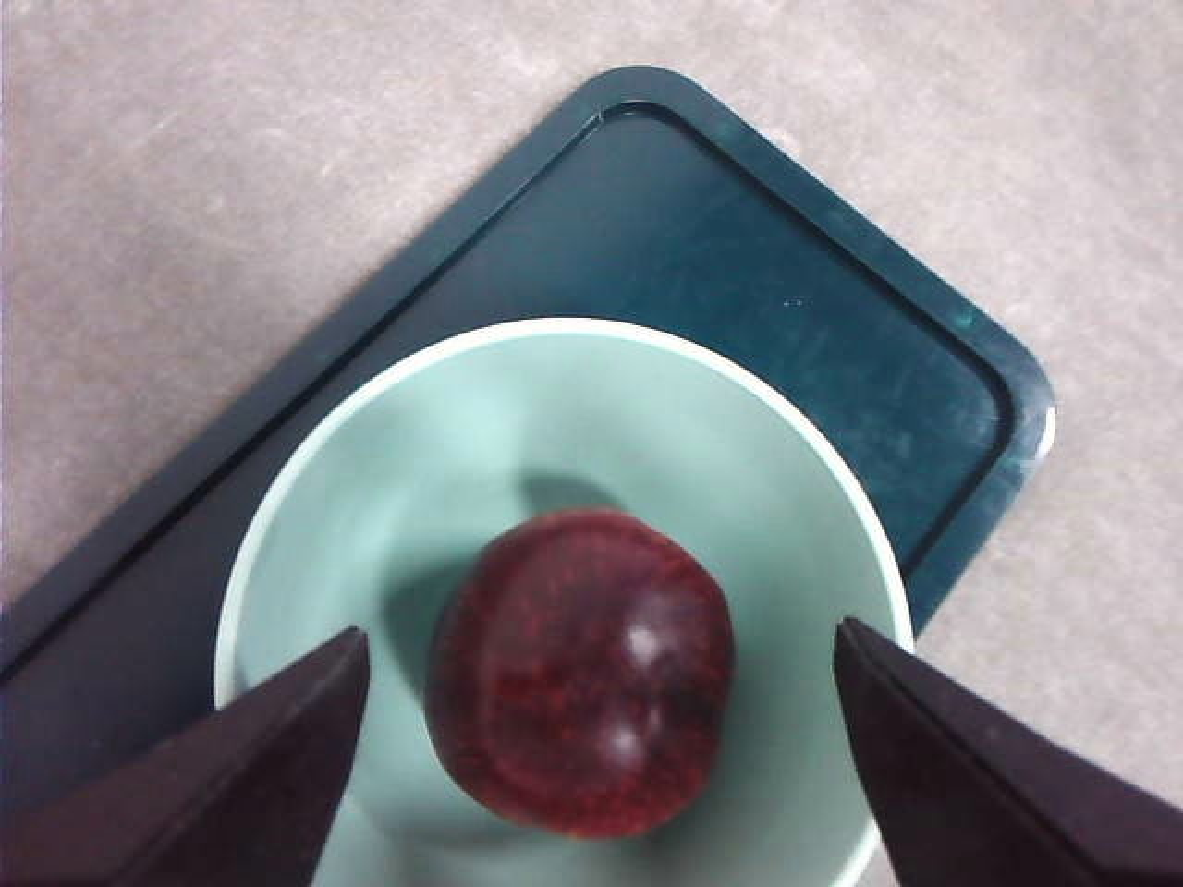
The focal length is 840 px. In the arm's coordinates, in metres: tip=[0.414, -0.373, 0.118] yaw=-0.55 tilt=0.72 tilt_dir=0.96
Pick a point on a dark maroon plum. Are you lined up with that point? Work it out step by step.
Dark maroon plum: at (583, 675)
Going straight down, the gripper lands at: (603, 666)
Error right in the image: about -0.003 m
Error up in the image: about -0.001 m
Image right, in the arm's axes = (cos(yaw), sin(yaw)) = (cos(-0.55), sin(-0.55)) = (0.853, -0.523)
Image up, in the arm's axes = (-sin(yaw), cos(yaw)) = (0.523, 0.853)
Move = error right * image right + error up * image up = -0.003 * (0.853, -0.523) + (-0.001) * (0.523, 0.853) = (-0.003, 0.001) m
Goal = tip + move = (0.414, -0.373) + (-0.003, 0.001) = (0.411, -0.372) m
Distance to move = sqrt((-0.003)^2 + 0.001^2) = 0.003 m
Lined up (within 0.02 m)? 0.003 < 0.02, so yes
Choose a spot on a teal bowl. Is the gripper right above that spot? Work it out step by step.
Teal bowl: at (372, 481)
Going straight down, the gripper lands at: (603, 666)
Error right in the image: about -0.049 m
Error up in the image: about 0.042 m
Image right, in the arm's axes = (cos(yaw), sin(yaw)) = (cos(-0.55), sin(-0.55)) = (0.853, -0.523)
Image up, in the arm's axes = (-sin(yaw), cos(yaw)) = (0.523, 0.853)
Move = error right * image right + error up * image up = -0.049 * (0.853, -0.523) + 0.042 * (0.523, 0.853) = (-0.020, 0.061) m
Goal = tip + move = (0.414, -0.373) + (-0.020, 0.061) = (0.394, -0.312) m
Distance to move = sqrt((-0.020)^2 + 0.061^2) = 0.064 m
Lined up (within 0.02 m)? 0.064 >= 0.02, so no
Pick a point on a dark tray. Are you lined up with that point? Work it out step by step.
Dark tray: at (777, 259)
Going straight down, the gripper lands at: (603, 666)
Error right in the image: about 0.053 m
Error up in the image: about 0.120 m
Image right, in the arm's axes = (cos(yaw), sin(yaw)) = (cos(-0.55), sin(-0.55)) = (0.853, -0.523)
Image up, in the arm's axes = (-sin(yaw), cos(yaw)) = (0.523, 0.853)
Move = error right * image right + error up * image up = 0.053 * (0.853, -0.523) + 0.120 * (0.523, 0.853) = (0.108, 0.075) m
Goal = tip + move = (0.414, -0.373) + (0.108, 0.075) = (0.522, -0.298) m
Distance to move = sqrt(0.108^2 + 0.075^2) = 0.131 m
Lined up (within 0.02 m)? 0.131 >= 0.02, so no
